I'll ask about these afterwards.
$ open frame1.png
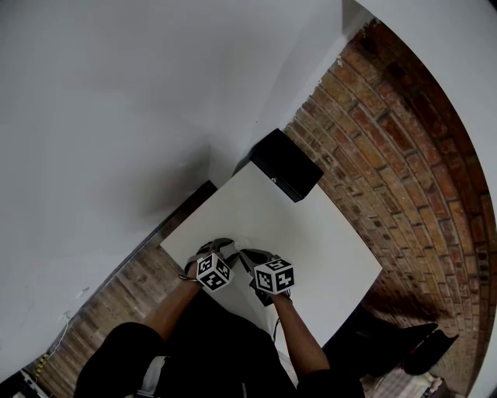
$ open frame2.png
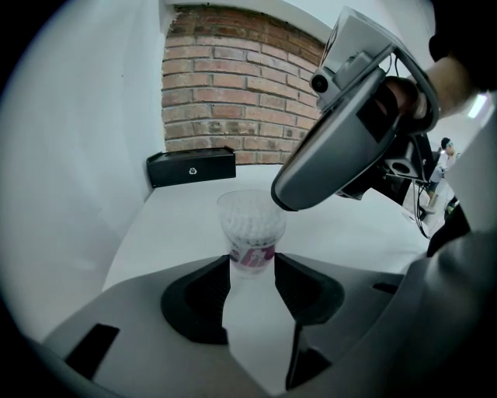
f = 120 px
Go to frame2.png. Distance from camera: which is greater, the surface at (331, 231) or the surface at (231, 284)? surface at (331, 231)
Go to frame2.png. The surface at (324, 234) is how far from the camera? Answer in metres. 0.168
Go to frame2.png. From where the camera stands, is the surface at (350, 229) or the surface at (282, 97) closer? surface at (350, 229)
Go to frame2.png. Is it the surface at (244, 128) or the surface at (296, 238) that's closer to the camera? surface at (296, 238)
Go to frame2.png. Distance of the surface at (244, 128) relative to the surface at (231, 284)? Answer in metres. 0.464
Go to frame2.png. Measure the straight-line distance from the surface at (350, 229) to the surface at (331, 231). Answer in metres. 0.047
